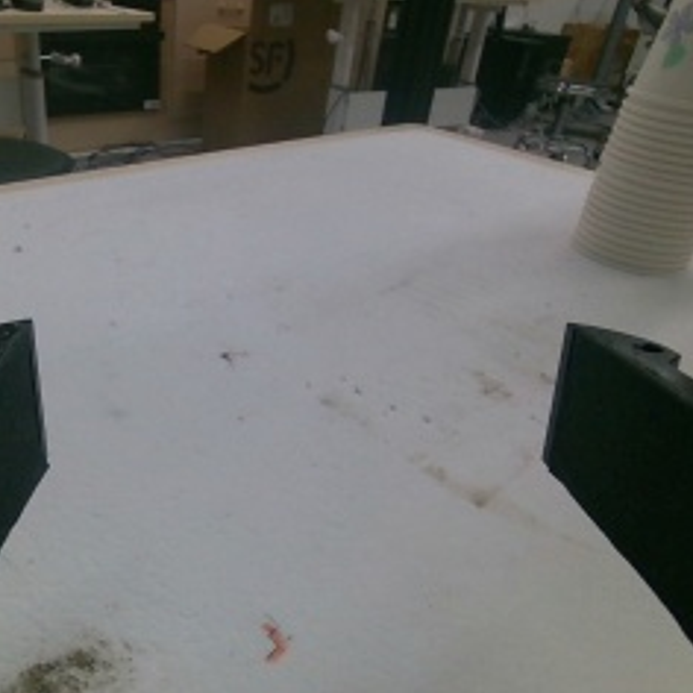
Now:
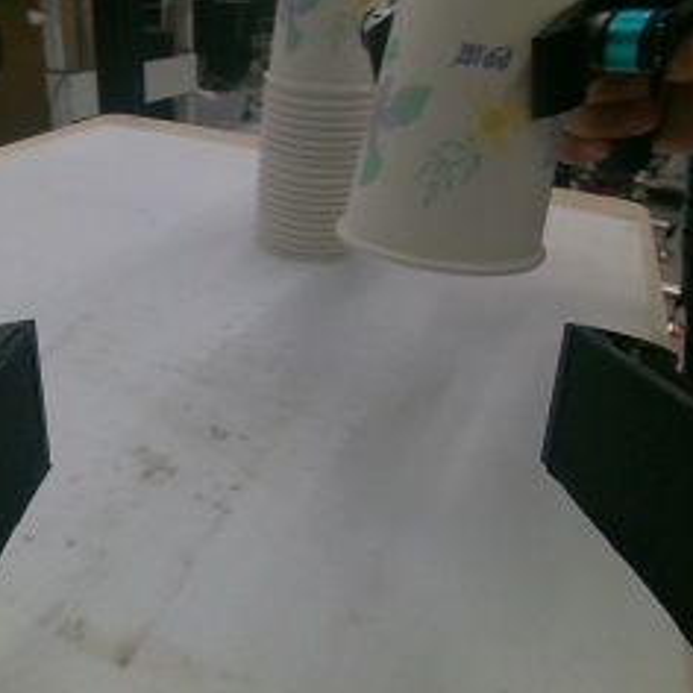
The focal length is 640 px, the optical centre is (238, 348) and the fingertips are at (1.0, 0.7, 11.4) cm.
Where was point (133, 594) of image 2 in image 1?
[483, 465]
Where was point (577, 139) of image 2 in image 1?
out of view
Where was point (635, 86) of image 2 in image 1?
out of view
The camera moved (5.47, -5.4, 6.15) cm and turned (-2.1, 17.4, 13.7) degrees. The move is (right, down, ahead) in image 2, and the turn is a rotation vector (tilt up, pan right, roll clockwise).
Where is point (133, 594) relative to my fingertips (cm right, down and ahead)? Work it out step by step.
Same point in image 1: (483, 465)
Lens distortion: small
With the camera's turn undone = (483, 465) rotated by (2.1, -17.4, -13.7) degrees = (295, 399)
Parallax in y = 399 - 594 = -195 px
Pixels from centre = 399 - 348 = 51 px
Depth = (focal length * move down - pixels from centre * move ahead) / parallax = (640 * (-5.4) - 51 * 6.15) / (-195) = (-3456 - 313.65) / (-195) = -3769.65 / (-195) = 19.3 cm
Right of the camera = (x - centre x) * depth / focal length = (133 - 238) * 19.3 / 640 = -3.2 cm
Down from the camera = (y - centre y) * depth / focal length = (594 - 348) * 19.3 / 640 = 7.4 cm
Offset = (right, down, depth) - fingertips = (-3.2, 7.4, 19.3) - (1.0, 0.7, 11.4) = (-4.2, 6.7, 7.9) cm
Between the fingers? no
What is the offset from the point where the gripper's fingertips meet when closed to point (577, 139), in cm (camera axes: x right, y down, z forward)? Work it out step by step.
Same point in image 1: out of view, so can't triangulate
Estimated depth ~ 26.1 cm
Right of the camera ~ 14.0 cm
Down from the camera ~ -8.6 cm
Offset = (right, down, depth) - fingertips = (14.0, -8.6, 26.1) - (1.0, 0.7, 11.4) = (13.0, -9.3, 14.7) cm
Between the fingers? no
